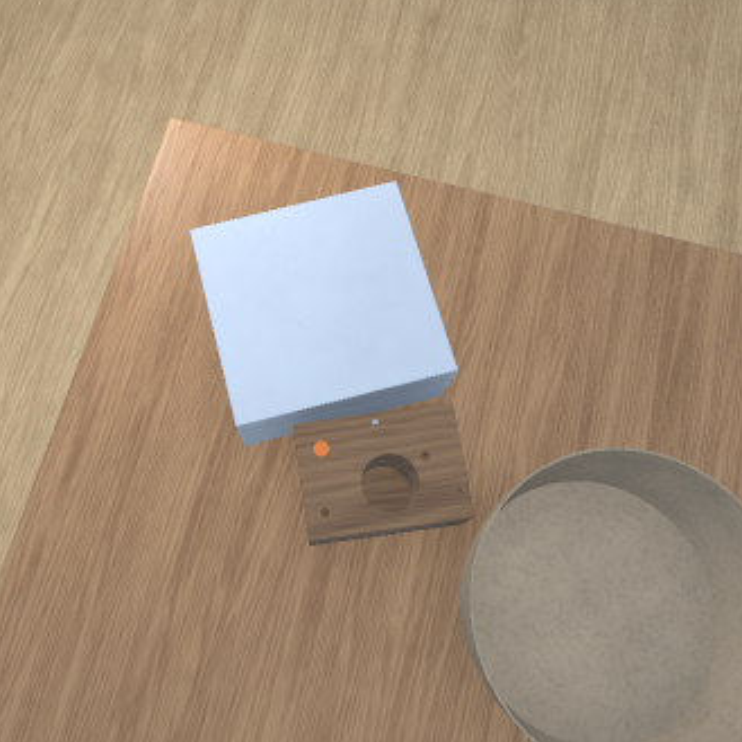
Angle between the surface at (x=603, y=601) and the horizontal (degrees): 0
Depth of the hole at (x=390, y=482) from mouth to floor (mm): 74
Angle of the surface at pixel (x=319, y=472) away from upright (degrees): 90
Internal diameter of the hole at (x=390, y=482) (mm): 48
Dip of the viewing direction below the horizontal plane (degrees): 75
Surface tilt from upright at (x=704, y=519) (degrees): 6
